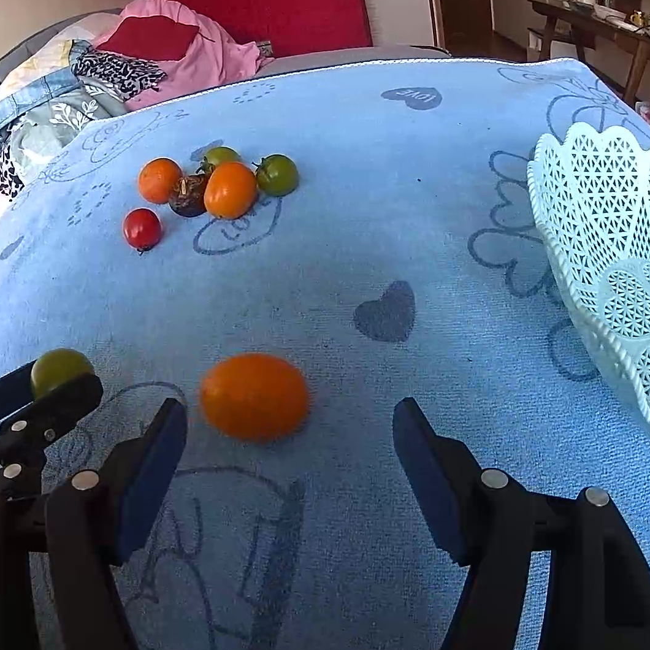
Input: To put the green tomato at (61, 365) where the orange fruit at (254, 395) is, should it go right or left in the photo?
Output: right
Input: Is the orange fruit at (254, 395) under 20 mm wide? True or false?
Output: false
